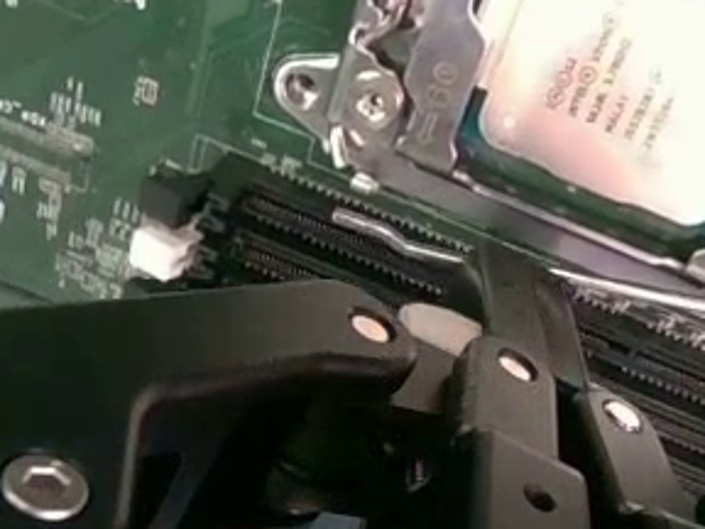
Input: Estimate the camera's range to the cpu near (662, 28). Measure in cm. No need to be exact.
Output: 13 cm
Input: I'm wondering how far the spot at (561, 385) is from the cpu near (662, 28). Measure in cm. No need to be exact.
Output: 5 cm
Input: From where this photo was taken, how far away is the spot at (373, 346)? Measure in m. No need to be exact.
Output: 0.11 m
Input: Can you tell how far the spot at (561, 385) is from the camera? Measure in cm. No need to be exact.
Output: 13 cm
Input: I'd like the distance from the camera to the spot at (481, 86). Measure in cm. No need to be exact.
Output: 15 cm
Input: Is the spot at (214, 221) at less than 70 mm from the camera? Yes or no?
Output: no
